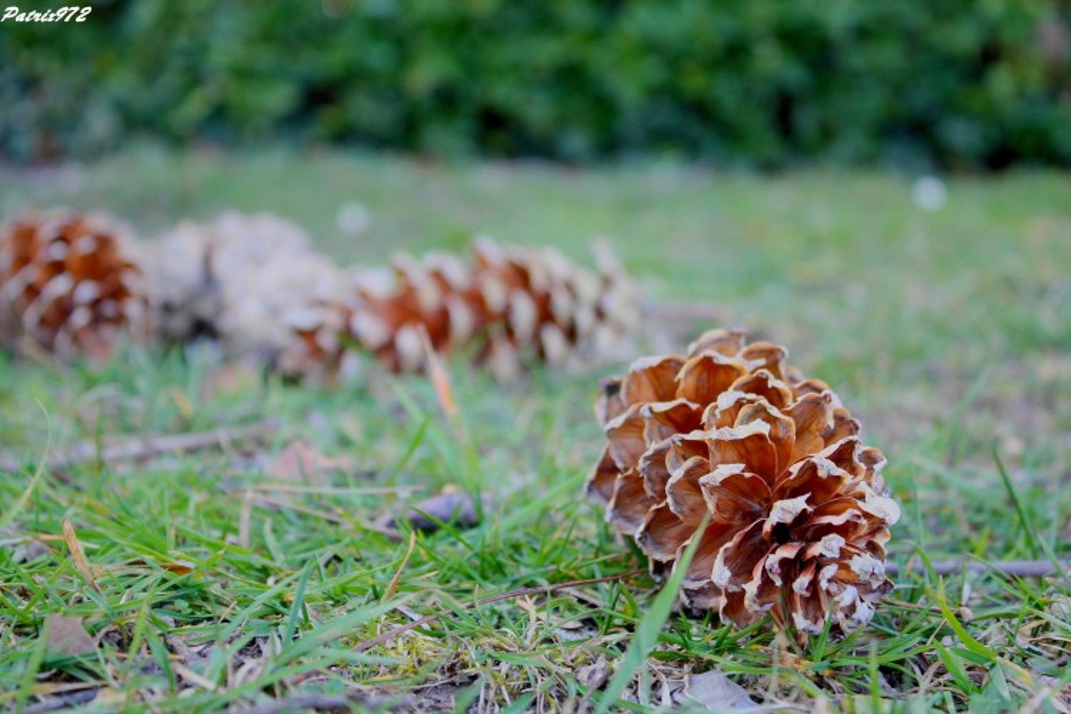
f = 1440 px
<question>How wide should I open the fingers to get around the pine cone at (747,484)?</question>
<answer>6.5 centimeters.</answer>
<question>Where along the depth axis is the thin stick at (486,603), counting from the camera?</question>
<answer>38.6 centimeters.</answer>
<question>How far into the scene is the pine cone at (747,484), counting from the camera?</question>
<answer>37.6 centimeters.</answer>
